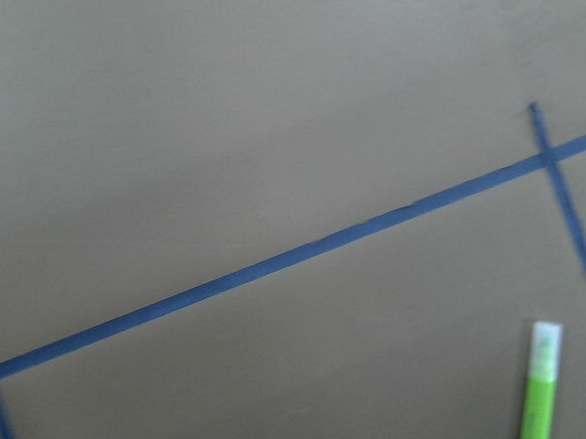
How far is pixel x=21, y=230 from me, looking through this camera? roughly 31.2 centimetres
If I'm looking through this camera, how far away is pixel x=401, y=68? roughly 32.1 centimetres
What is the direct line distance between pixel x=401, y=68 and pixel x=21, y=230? roughly 27.7 centimetres
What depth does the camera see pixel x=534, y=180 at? roughly 32.0 centimetres
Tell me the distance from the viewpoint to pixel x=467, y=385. roughly 31.4 centimetres
